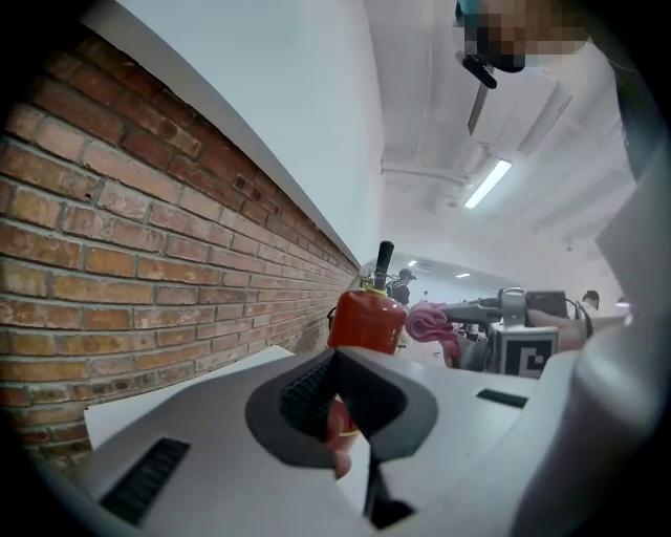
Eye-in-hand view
The picture puts point x=472, y=183 at a depth of 1.56 meters.
From the viewpoint of this photo, point x=324, y=262 is 1.22 meters away.
The picture puts point x=195, y=313 at a depth of 0.36 meters.
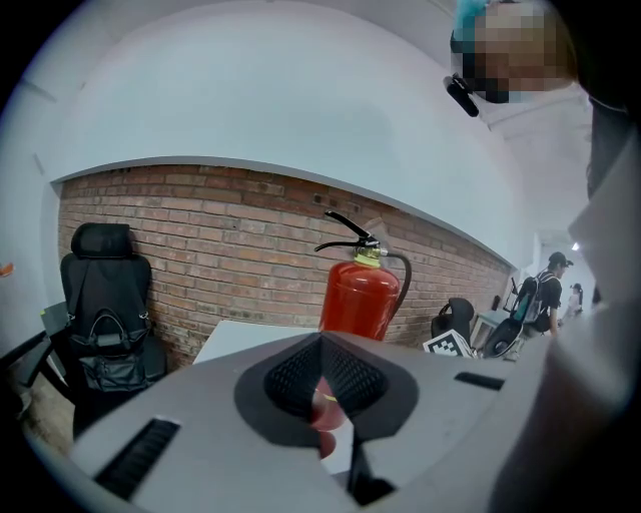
The picture puts point x=334, y=323 at a depth of 0.25 meters.
From the viewpoint of this photo, point x=309, y=211 is 0.67 meters away.
The picture puts point x=417, y=249 at a depth of 0.84 meters.
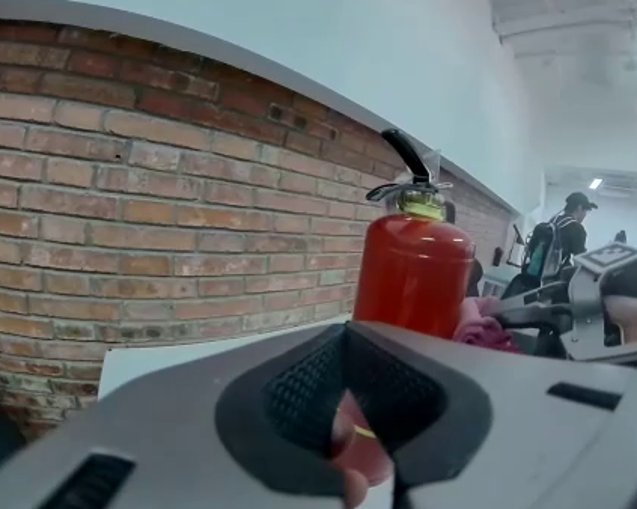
The picture puts point x=509, y=318 at a depth of 0.20 meters.
From the viewpoint of this photo, point x=341, y=88 is 0.45 meters away.
The picture puts point x=378, y=47 at a depth of 0.47 meters.
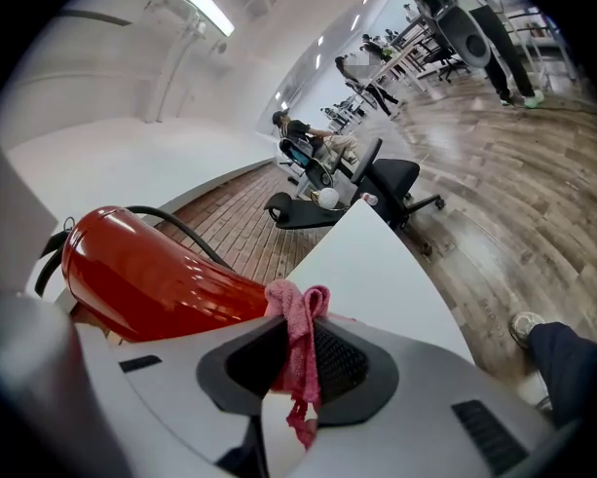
The picture puts point x=228, y=161 at a depth of 1.31 meters.
From the viewpoint of this photo, point x=396, y=139 is 1.75 meters away.
The picture puts point x=368, y=353 at a depth of 0.05 meters.
